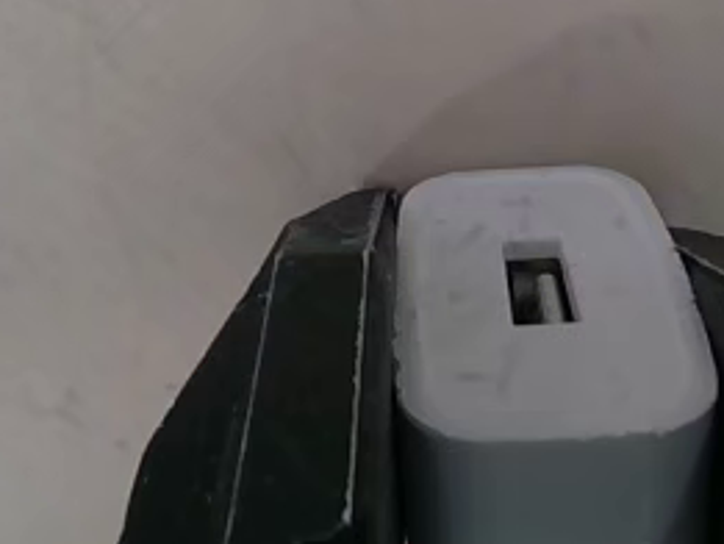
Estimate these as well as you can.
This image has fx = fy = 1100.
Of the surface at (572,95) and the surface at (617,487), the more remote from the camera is the surface at (572,95).
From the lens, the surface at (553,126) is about 3.9 inches away.
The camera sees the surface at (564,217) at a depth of 3.3 inches.
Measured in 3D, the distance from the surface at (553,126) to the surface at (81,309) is 1.9 inches.
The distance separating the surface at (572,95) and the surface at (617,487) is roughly 1.5 inches.
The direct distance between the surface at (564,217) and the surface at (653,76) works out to 0.8 inches.
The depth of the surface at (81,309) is 4.3 inches.
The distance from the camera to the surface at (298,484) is 2.5 inches.
